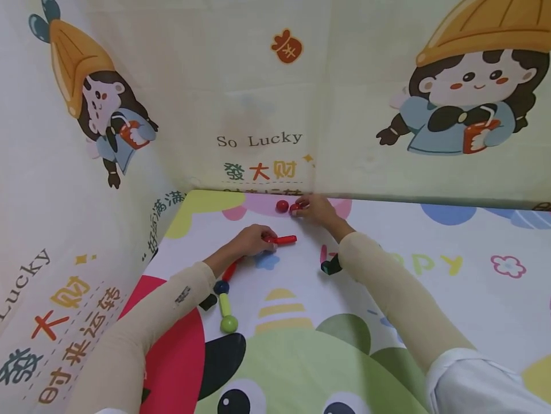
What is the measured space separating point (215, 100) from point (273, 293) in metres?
0.48

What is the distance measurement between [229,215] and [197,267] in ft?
0.96

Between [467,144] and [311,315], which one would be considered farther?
[467,144]

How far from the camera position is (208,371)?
489 mm

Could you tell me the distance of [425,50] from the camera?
0.48 m

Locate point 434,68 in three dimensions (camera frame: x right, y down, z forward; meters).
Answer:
(0.297, -0.286, 0.504)

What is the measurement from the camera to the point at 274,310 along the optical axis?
0.54m

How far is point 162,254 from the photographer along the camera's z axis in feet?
2.17

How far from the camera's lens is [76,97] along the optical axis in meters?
0.48

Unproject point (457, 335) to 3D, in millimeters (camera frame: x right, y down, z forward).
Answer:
(216, 170, 323)

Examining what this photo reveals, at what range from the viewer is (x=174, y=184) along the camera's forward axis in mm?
866

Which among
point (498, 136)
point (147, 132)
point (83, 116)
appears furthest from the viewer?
point (147, 132)

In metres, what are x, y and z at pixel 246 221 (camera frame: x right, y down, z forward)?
(-0.079, 0.043, 0.717)

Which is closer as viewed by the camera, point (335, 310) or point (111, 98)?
point (335, 310)

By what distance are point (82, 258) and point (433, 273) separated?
2.426 ft

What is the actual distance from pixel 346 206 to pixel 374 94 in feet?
1.00

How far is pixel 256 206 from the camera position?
2.424 feet

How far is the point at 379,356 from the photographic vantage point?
0.48 m

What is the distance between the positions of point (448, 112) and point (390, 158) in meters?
0.15

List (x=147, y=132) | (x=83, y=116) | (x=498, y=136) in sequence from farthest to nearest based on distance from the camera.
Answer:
(x=147, y=132)
(x=498, y=136)
(x=83, y=116)

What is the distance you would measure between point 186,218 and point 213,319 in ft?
1.01

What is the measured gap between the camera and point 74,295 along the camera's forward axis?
532 millimetres

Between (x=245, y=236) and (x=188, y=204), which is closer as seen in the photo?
(x=245, y=236)
